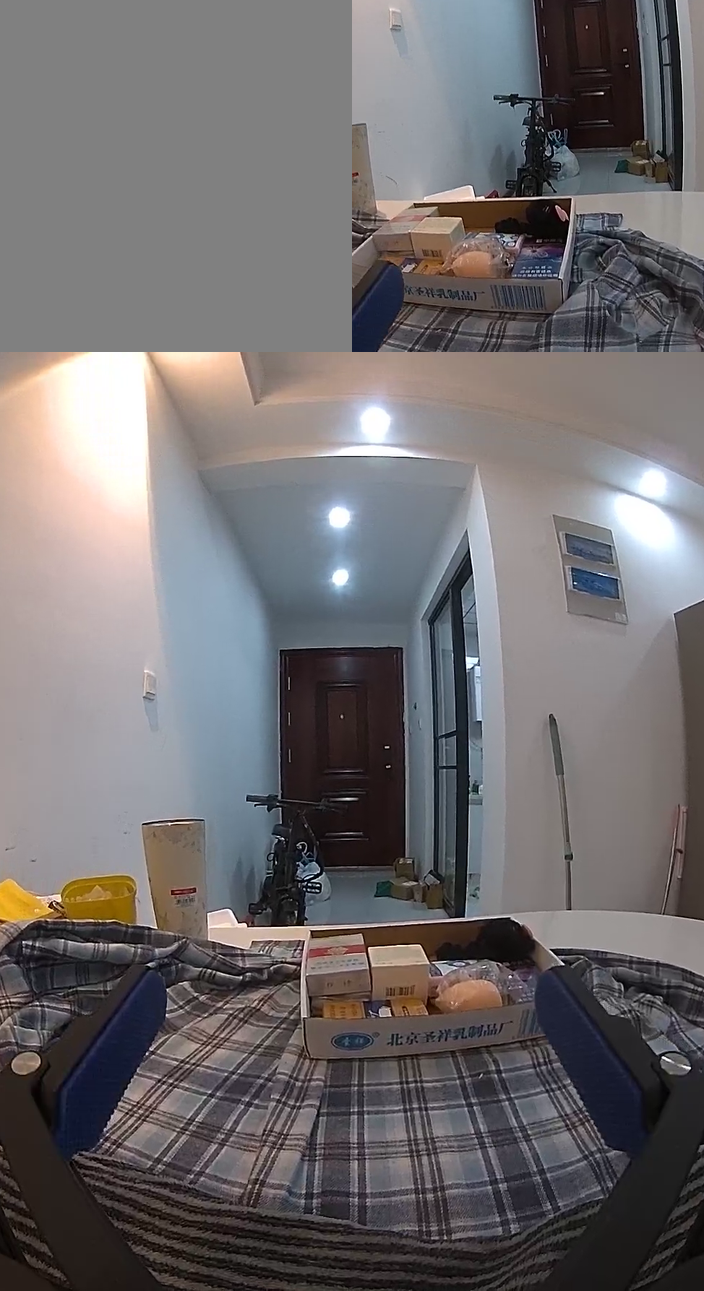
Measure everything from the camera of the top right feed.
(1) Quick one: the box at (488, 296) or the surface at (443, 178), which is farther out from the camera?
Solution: surface at (443, 178)
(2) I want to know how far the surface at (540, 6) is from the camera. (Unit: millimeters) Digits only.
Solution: 3965
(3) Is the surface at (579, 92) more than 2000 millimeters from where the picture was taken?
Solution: yes
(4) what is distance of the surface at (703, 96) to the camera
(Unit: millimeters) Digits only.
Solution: 1391
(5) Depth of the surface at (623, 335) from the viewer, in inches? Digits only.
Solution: 10.1
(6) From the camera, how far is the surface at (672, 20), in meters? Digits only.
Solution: 2.234
